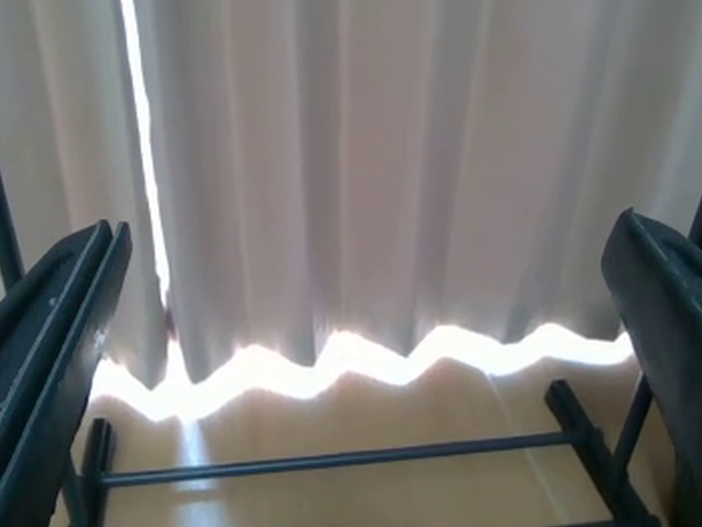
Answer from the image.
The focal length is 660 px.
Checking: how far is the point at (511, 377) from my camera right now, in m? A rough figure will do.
1.11 m or so.
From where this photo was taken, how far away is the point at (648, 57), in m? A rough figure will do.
Maybe 0.91 m.
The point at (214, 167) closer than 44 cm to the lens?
No.
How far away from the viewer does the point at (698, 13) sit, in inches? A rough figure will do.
That's 35 in.
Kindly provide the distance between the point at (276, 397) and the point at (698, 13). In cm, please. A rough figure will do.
About 81 cm.
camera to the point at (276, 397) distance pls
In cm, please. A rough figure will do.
Its depth is about 106 cm.
